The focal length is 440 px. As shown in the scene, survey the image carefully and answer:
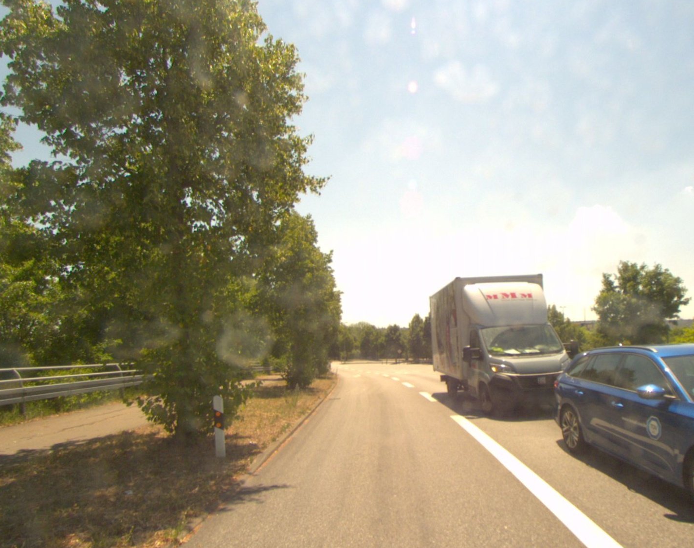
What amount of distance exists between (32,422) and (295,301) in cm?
983

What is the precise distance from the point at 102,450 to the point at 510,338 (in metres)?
8.83

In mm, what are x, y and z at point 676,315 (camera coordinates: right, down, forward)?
(25395, 2948, 30663)

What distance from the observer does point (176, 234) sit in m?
7.36

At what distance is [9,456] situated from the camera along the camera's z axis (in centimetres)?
752

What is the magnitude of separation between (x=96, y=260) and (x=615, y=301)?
36.8 meters

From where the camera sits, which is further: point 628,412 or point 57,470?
point 57,470

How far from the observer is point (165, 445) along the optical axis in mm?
7611

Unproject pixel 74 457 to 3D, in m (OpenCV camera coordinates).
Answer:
(-4.14, 2.87, 7.17)

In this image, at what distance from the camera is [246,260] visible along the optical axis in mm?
7995

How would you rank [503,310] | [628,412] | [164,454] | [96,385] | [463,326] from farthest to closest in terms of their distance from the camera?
[96,385] > [463,326] > [503,310] > [164,454] > [628,412]

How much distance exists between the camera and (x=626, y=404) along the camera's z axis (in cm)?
413

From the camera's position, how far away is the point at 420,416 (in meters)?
10.1

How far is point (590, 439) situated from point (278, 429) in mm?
6245

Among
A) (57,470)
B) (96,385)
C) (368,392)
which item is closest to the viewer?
(57,470)

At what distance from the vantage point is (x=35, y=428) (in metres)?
10.2

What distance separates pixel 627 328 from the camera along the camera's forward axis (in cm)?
3271

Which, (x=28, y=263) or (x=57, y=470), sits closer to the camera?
(x=57, y=470)

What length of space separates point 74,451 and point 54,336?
25.2 feet

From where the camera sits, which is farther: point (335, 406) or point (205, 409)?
point (335, 406)

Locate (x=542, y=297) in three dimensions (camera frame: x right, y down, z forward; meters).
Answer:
(4.96, 0.55, 10.64)

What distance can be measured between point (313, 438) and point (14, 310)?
6633 mm

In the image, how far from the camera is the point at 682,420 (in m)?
3.31
